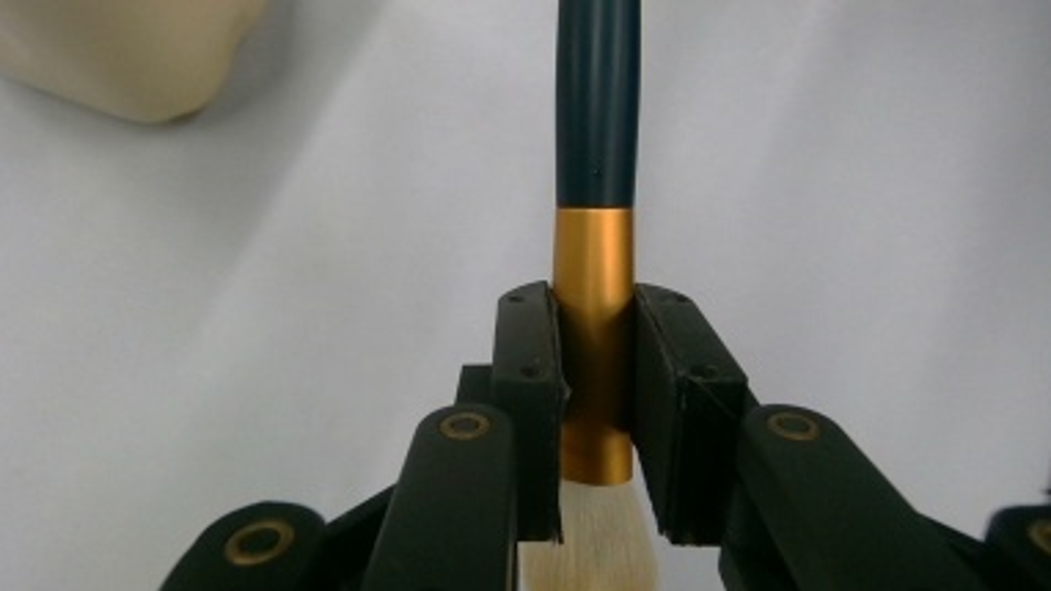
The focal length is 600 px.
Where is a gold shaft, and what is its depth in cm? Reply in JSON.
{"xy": [592, 229], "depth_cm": 8.2}
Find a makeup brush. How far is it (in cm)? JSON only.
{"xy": [590, 575], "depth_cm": 9.2}
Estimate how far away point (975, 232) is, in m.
0.207
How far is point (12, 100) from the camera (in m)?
0.172
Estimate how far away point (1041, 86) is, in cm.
21.8
